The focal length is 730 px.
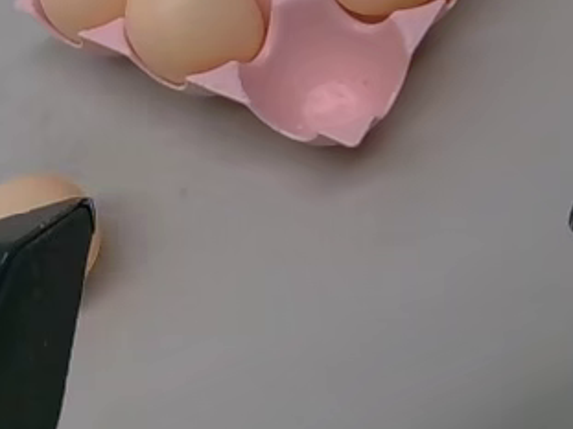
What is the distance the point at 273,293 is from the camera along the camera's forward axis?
202 mm

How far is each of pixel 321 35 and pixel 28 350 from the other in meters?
0.172

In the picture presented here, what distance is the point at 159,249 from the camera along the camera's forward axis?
215 mm

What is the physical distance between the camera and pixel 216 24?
21.3 cm

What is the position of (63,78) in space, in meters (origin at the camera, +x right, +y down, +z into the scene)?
(-0.080, -0.049, 0.259)

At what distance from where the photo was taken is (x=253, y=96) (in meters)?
0.210

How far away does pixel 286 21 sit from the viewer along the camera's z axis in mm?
222

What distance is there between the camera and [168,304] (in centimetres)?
20.5

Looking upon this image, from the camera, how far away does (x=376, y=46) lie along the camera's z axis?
0.726 ft

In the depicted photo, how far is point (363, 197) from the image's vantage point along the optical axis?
0.706ft

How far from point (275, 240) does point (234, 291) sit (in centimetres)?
1.9

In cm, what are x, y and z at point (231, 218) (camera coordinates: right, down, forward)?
(-1.7, 0.1, 21.8)

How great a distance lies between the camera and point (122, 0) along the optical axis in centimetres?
22.9

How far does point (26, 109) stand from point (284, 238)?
0.357ft

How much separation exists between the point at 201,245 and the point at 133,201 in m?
0.029

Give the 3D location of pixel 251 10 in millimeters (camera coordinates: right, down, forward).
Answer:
(-11, -63, 221)

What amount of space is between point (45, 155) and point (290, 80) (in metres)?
0.085
